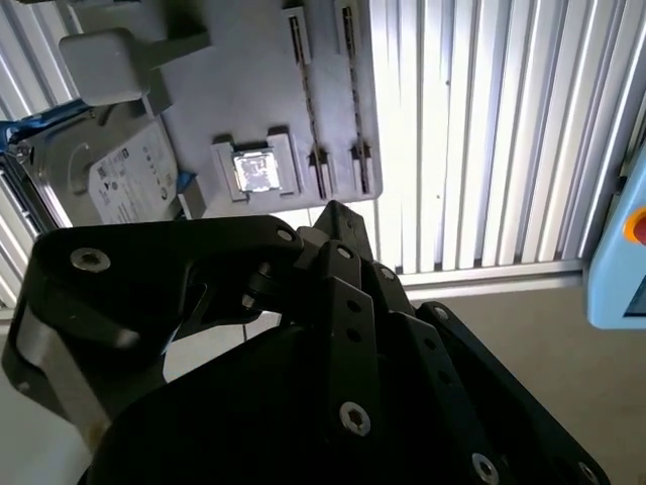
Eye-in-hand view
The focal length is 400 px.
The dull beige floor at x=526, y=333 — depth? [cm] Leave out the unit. 46.0
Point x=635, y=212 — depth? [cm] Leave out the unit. 32.5
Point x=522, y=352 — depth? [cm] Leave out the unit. 47.8
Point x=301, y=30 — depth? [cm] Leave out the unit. 27.1
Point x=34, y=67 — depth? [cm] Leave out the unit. 30.7
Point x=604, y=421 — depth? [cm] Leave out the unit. 56.1
